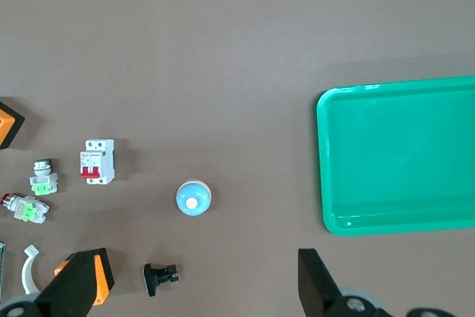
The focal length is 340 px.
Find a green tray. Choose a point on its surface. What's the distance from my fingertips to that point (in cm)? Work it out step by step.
Where the fingertips would meet: pixel (196, 256), depth ≈ 16.4 cm
Green tray: pixel (409, 151), depth ≈ 61.6 cm
Ahead = object depth − fingertip depth = 61.6 − 16.4 = 45.2 cm
Right of the fingertips ≈ 35.4 cm
Down from the fingertips ≈ -2.3 cm
Total distance = √(ahead² + right² + down²) = √(45.2² + 35.4² + (-2.3)²) = 57.5 cm
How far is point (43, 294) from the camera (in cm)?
11.6
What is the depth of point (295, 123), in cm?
62.1
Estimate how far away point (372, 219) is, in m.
0.621
